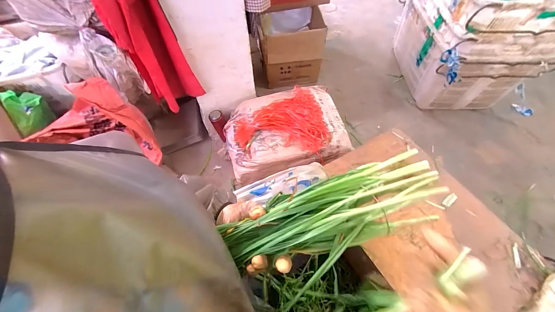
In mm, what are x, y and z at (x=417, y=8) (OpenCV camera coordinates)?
(732, -767, 1217)

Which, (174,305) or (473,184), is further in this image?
(473,184)

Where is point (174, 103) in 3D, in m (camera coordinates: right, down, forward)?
(-0.405, -0.206, 0.918)

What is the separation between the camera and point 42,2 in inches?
26.90

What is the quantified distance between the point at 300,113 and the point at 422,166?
2.284 ft

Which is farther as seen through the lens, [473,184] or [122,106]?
[473,184]

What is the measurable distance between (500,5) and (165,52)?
3.755 ft

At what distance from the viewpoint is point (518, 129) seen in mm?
1263

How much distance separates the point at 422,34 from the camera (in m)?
1.221

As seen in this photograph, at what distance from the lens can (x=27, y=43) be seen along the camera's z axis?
104.9 centimetres

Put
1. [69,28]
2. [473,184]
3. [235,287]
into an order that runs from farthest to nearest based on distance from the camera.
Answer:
[473,184], [69,28], [235,287]

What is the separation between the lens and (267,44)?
1171 mm

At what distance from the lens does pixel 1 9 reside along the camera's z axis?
116.1 centimetres

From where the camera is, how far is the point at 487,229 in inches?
24.10

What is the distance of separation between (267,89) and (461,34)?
916mm

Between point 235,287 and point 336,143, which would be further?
point 336,143

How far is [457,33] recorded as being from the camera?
938 mm

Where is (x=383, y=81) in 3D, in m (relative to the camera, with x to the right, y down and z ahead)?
(0.659, -0.461, 1.446)

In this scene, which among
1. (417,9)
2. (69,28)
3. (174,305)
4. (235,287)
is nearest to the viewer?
(174,305)

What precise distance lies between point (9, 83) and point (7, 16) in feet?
1.842

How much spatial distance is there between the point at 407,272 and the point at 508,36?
3.729ft

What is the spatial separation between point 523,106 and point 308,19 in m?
1.278

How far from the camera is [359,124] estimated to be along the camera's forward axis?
1250 mm
